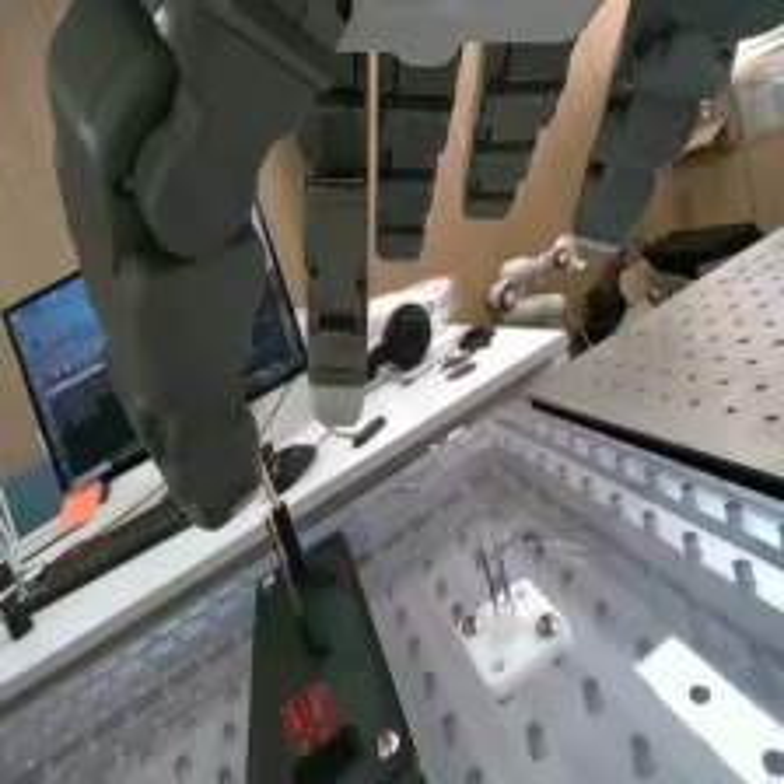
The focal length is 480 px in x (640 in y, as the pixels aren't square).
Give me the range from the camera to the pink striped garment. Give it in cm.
No pink striped garment in view, so I can't say.
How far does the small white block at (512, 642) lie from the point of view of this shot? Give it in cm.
About 20.1 centimetres.
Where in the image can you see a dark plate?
(358, 614)
